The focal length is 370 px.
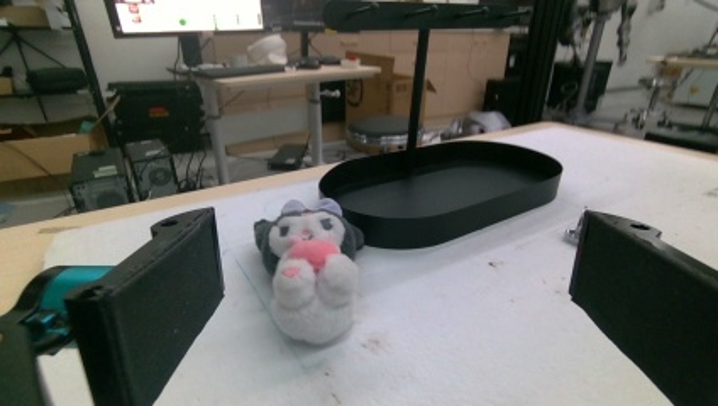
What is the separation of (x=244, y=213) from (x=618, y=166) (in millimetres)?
501

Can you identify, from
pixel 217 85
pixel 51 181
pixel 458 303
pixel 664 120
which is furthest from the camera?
pixel 664 120

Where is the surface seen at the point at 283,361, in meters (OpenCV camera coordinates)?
(-0.043, 0.090, 0.208)

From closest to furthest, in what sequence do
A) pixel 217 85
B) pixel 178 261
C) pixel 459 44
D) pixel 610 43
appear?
pixel 178 261
pixel 217 85
pixel 459 44
pixel 610 43

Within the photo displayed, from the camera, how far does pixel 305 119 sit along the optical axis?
2.095 metres

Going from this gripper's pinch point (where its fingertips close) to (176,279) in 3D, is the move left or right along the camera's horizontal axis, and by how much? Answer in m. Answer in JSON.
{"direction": "left", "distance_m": 0.046}

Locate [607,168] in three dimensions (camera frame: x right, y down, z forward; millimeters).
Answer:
(342, -48, 504)

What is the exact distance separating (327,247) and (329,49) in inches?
100.26

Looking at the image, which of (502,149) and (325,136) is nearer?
(502,149)

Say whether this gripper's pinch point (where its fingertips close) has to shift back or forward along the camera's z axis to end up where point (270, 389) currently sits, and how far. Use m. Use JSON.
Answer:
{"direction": "forward", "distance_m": 0.077}

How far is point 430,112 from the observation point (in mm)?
3175

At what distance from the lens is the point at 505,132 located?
68.6 cm

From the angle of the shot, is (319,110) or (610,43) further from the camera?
(610,43)

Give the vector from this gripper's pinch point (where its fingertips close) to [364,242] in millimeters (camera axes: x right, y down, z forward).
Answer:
(-5, 27, 204)

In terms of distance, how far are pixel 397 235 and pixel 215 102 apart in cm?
158.3

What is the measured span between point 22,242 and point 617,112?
14.923 ft

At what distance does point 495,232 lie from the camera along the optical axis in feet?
1.115

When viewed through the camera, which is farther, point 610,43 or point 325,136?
point 610,43

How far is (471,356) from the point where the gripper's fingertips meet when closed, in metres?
0.139

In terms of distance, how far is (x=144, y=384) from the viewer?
0.201 ft

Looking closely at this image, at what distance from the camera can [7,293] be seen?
0.286 m

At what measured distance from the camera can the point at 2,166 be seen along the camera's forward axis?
69.57 inches

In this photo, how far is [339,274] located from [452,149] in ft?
1.155

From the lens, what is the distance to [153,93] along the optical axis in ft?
7.693

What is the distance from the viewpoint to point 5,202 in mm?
1876

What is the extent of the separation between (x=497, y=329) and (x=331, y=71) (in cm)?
155.4

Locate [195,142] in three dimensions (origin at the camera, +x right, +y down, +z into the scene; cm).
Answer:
(-114.8, -42.2, 257.2)
